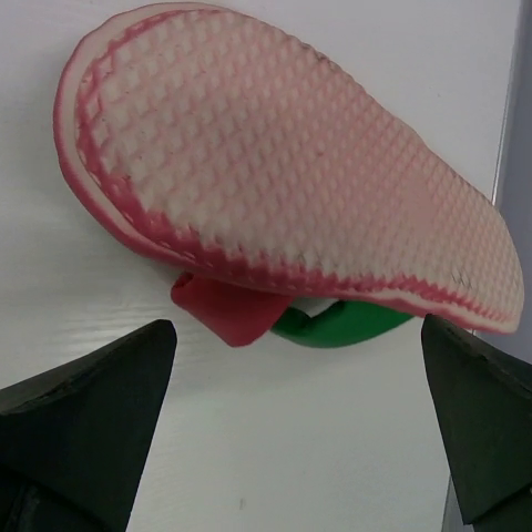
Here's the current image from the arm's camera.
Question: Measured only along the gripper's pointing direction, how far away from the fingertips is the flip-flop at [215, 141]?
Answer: Approx. 3.9 cm.

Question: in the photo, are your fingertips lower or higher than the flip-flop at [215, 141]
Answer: Lower.

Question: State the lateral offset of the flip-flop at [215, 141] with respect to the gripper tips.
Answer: Left: 2.5 cm.

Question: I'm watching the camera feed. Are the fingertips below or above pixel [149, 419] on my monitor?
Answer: Above.

